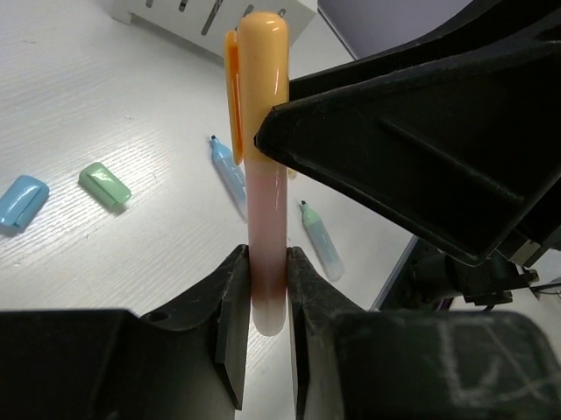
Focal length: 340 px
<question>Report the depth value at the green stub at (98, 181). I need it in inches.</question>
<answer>11.6 inches</answer>
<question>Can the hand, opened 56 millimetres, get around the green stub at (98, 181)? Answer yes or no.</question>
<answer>yes</answer>
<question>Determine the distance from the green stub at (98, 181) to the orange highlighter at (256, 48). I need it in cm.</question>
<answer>25.2 centimetres</answer>
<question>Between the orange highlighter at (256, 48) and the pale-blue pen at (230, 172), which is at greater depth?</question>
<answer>the pale-blue pen</answer>
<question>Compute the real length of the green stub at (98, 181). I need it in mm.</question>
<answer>43 millimetres</answer>
